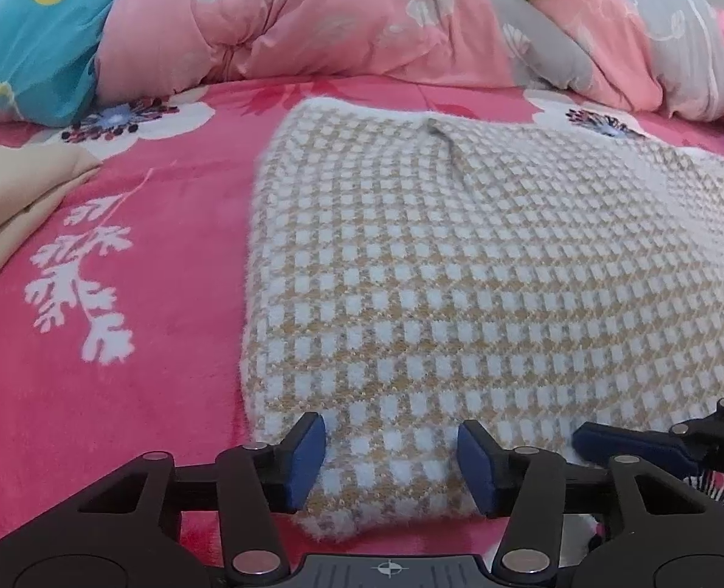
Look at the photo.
Query: What depth does the camera see the spot at pixel (397, 498) at? Use cm. Reply in plain English.
Result: In this image, the depth of the spot at pixel (397, 498) is roughly 14.3 centimeters.
Query: From the camera's point of view, is the spot at pixel (407, 449) or the spot at pixel (137, 490) farther away? Reply in plain English.
Result: Of the two, the spot at pixel (137, 490) and the spot at pixel (407, 449), the farther is the spot at pixel (407, 449).
Query: hey which is further back, the spot at pixel (219, 145) or the spot at pixel (587, 115)
Reply in plain English.
Result: Ranking the spot at pixel (219, 145) and the spot at pixel (587, 115) by depth, the farther comes out as the spot at pixel (587, 115).
Query: what is distance of the spot at pixel (543, 350) to the camera
Use cm. Reply in plain English.
Result: The spot at pixel (543, 350) lies at roughly 18.0 centimeters from the camera.
Query: the camera and the spot at pixel (698, 382) more than 30 centimeters apart?
Result: No.
Query: How long would a straight line from the spot at pixel (137, 490) to the spot at pixel (397, 498) be? Use cm. Reply in plain English.
Result: Measured in 3D, the distance from the spot at pixel (137, 490) to the spot at pixel (397, 498) is 8.9 centimeters.
